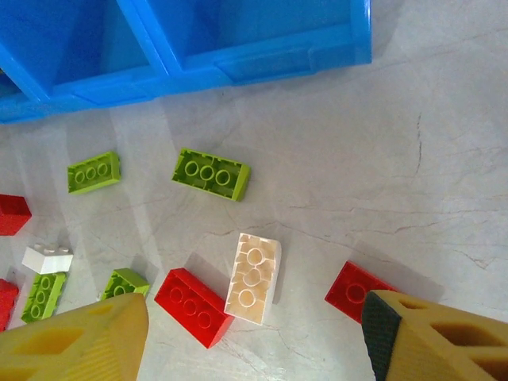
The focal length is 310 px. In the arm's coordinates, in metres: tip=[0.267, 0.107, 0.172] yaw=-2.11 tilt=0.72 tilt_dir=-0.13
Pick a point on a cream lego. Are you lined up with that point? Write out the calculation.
Cream lego: at (254, 278)
Spot straight below the gripper: (324, 273)
Offset right in the picture ~ -0.051 m
Offset up in the picture ~ -0.003 m
Picture right, in the arm's axes = (cos(yaw), sin(yaw)) = (cos(-2.11), sin(-2.11)) = (-0.513, -0.858)
Picture up, in the arm's axes = (-sin(yaw), cos(yaw)) = (0.858, -0.513)
Move = offset right * picture right + offset up * picture up = -0.051 * (-0.513, -0.858) + (-0.003) * (0.858, -0.513) = (0.024, 0.045) m
Goal = tip + move = (0.267, 0.107) + (0.024, 0.045) = (0.291, 0.152) m
Length of the move = sqrt(0.024**2 + 0.045**2) = 0.051 m
Lined up (within 0.02 m)? 0.051 >= 0.02, so no
